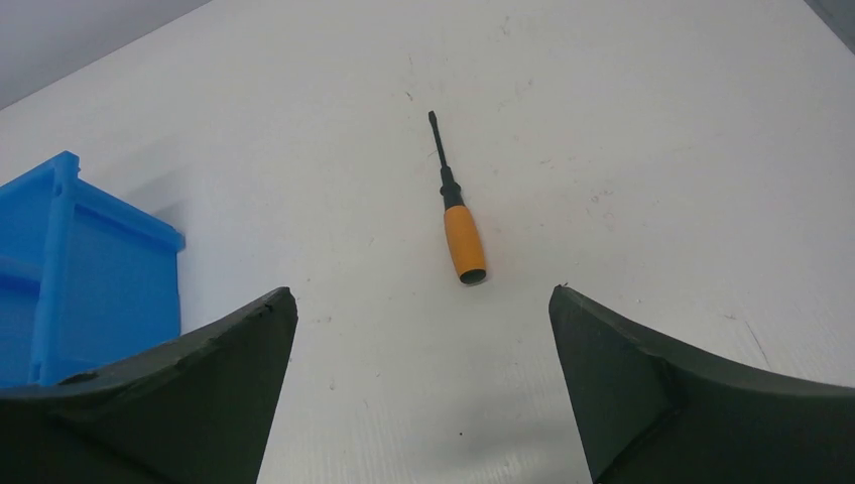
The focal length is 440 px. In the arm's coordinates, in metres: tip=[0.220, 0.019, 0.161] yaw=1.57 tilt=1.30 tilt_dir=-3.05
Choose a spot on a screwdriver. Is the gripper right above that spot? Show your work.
Screwdriver: pixel (461, 232)
Going straight down, the gripper lands at: (497, 359)
Error right in the picture ≈ -0.016 m
Error up in the picture ≈ 0.083 m
Picture right, in the arm's axes = (cos(yaw), sin(yaw)) = (cos(1.57), sin(1.57)) = (0.001, 1.000)
Picture up, in the arm's axes = (-sin(yaw), cos(yaw)) = (-1.000, 0.001)
Move = error right · picture right + error up · picture up = -0.016 · (0.001, 1.000) + 0.083 · (-1.000, 0.001) = (-0.083, -0.016) m
New position = tip + move = (0.220, 0.019) + (-0.083, -0.016) = (0.137, 0.003) m
Distance to move = √((-0.083)² + (-0.016)²) = 0.085 m
Lined up (within 0.02 m)? 0.085 ≥ 0.02, so no
